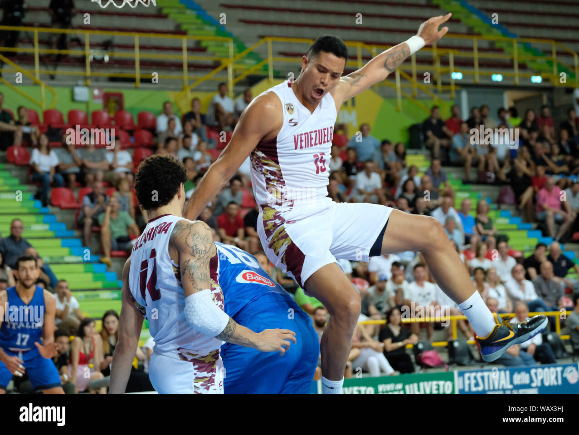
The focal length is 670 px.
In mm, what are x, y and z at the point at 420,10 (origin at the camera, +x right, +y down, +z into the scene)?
(2949, -4664, 15022)

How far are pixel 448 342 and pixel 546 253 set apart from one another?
3293mm

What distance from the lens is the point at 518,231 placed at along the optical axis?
459 inches

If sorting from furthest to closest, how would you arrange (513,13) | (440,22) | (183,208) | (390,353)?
(513,13), (390,353), (440,22), (183,208)

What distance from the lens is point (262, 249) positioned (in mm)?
8728

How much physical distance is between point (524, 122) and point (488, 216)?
3.11 meters

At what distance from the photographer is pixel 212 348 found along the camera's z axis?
2974 mm

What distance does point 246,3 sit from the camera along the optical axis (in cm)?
1336

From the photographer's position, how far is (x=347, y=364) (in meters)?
7.37

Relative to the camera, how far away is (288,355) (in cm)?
295

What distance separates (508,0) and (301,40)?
7326 millimetres

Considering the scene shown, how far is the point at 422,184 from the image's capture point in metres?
10.5

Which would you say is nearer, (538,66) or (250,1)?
(250,1)

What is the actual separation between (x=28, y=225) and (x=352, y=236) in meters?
6.78

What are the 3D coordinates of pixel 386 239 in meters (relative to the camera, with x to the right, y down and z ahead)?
(0.52, 0.11, 3.55)

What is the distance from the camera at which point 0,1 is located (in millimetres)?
11163

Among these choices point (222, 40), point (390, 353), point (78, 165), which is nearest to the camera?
point (390, 353)

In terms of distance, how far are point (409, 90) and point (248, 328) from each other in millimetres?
12449

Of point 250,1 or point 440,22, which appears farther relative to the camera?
point 250,1

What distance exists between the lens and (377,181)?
10.4 meters

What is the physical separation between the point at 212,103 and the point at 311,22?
3759mm

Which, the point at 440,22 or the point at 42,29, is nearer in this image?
the point at 440,22

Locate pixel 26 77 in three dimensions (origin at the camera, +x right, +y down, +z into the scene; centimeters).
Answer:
(-452, -240, 1148)
